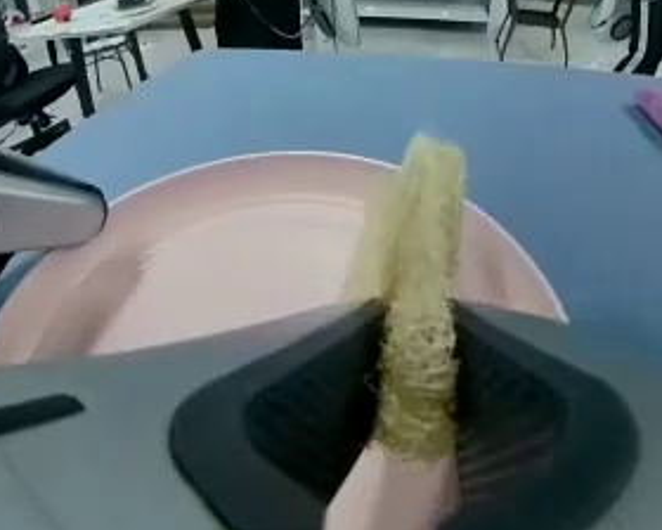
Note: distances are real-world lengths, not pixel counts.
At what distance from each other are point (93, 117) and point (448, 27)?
10.995 feet

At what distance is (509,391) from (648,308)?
14.4 cm

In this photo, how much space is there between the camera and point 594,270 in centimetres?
17.2

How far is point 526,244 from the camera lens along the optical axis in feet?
0.63

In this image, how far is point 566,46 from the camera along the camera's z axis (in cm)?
194.1

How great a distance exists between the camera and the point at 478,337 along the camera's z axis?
8.7 cm

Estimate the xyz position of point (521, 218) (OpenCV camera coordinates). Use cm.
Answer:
(11.9, -2.3, 20.6)

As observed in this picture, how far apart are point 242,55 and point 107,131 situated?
0.711 feet

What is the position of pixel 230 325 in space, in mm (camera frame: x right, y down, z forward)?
(-49, 31, 188)

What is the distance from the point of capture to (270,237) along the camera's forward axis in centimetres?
21.6

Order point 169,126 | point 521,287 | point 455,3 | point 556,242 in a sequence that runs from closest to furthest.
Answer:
point 521,287 < point 556,242 < point 169,126 < point 455,3

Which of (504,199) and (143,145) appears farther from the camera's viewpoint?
(143,145)

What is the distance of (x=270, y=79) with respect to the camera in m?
0.38

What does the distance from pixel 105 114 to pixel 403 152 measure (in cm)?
32.7

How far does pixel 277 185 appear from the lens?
22.4cm

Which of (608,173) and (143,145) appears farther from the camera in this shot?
(143,145)

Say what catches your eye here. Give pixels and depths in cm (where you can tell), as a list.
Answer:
- sponge (422, 266)
- plate (216, 240): 21.8 cm

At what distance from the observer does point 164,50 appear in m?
2.73
